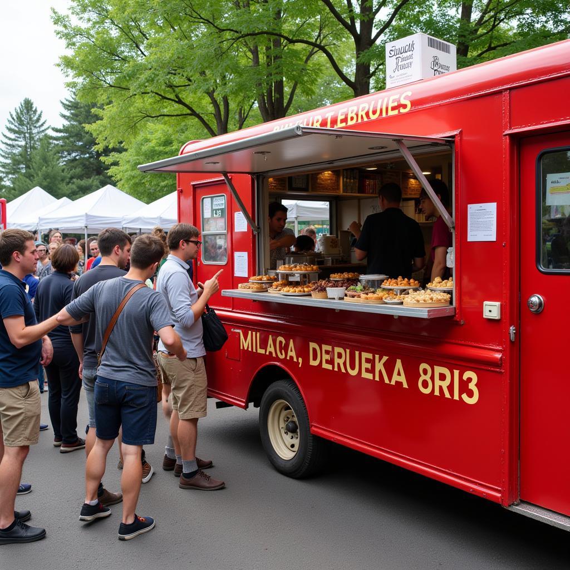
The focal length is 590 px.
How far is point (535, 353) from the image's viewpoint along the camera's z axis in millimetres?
3318

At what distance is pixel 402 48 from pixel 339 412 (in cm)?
290

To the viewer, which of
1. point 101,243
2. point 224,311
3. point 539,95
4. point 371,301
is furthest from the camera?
point 224,311

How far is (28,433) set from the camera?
4.10 metres

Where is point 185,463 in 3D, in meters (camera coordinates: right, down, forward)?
(-0.84, 1.51, 4.99)

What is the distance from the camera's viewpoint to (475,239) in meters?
3.57

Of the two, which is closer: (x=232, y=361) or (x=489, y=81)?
(x=489, y=81)

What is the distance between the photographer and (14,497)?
4.06m

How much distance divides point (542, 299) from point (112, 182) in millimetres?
54996

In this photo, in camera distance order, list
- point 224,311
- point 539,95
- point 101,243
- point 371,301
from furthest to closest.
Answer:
point 224,311 → point 101,243 → point 371,301 → point 539,95

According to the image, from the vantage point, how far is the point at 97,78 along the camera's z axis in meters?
16.0

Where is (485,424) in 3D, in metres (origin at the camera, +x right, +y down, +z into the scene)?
(1.19, 0.83, 3.50)

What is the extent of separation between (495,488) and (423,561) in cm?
72

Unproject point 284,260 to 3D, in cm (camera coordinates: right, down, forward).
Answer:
(0, -26, 609)

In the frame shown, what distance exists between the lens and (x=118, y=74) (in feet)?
51.1

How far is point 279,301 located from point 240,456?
183 cm

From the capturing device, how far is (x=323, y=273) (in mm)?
7305

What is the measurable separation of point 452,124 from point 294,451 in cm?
309

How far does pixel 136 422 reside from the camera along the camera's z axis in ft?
13.4

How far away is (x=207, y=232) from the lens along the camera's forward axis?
6.39m

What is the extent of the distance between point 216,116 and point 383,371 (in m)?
13.0

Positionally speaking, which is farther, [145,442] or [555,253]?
[145,442]

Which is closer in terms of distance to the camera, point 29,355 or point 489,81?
point 489,81
